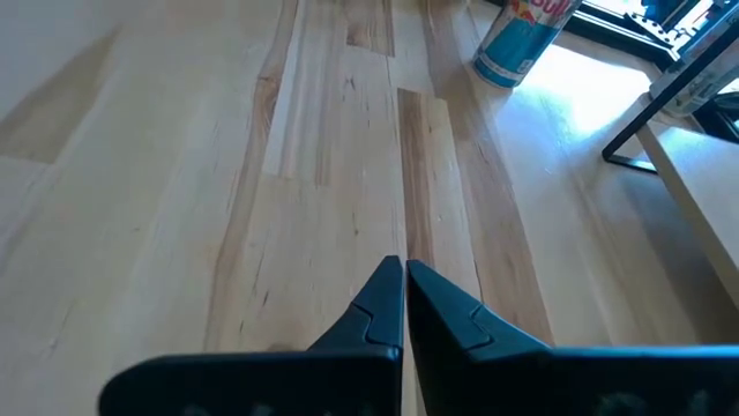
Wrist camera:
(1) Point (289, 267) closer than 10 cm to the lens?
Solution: No
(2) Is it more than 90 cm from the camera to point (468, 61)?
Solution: No
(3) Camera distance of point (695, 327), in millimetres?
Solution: Maybe 258 mm.
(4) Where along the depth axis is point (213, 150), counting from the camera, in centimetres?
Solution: Roughly 21.1 cm from the viewpoint.
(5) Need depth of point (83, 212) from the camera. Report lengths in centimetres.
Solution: 17.0 cm or so.
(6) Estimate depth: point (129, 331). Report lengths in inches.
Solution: That's 5.9 in.
